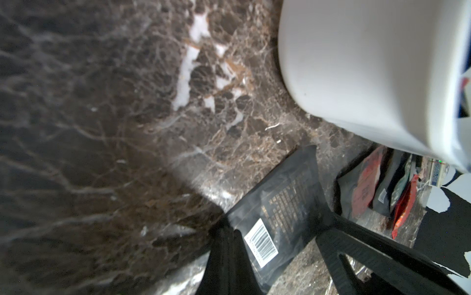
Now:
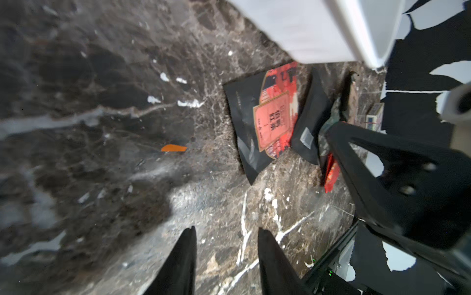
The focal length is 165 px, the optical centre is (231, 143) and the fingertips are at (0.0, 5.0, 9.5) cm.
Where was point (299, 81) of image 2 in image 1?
[382, 154]
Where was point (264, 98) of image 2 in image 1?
[360, 180]
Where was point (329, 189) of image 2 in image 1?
[395, 233]
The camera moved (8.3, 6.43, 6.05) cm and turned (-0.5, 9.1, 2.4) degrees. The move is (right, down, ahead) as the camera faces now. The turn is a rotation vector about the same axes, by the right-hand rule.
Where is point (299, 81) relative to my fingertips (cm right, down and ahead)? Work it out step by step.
Match in image 1: (382, 154)
Lens distortion: small, but non-square pixels can throw off triangulation
Estimated depth ≈ 17.4 cm
Right of the camera ≈ 7.2 cm
Down from the camera ≈ -6.0 cm
Offset = (right, down, depth) − fingertips = (7.2, -6.0, 17.4) − (0.0, 5.0, 9.5) = (7.2, -11.0, 7.9) cm
If I closed now, would that point be between the fingertips? no
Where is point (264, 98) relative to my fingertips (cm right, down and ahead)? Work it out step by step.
Match in image 1: (360, 180)
Lens distortion: small
Corrected for the turn = (360, 180) rotated by (0.5, -9.1, -2.4) degrees = (323, 170)
Parallax in y = 170 − 98 = 72 px
Pixels from centre = 170 − 143 = 27 px
Depth = (focal length × move down − pixels from centre × move ahead) / parallax = (165 × 6.43 − 27 × 6.05) / 72 = (1060.95 − 163.35) / 72 = 897.6 / 72 = 12.5 cm
Right of the camera ≈ 2.5 cm
Down from the camera ≈ -3.2 cm
Offset = (right, down, depth) − fingertips = (2.5, -3.2, 12.5) − (0.0, 5.0, 9.5) = (2.5, -8.2, 3.0) cm
If I closed now, would that point be between the fingertips? no
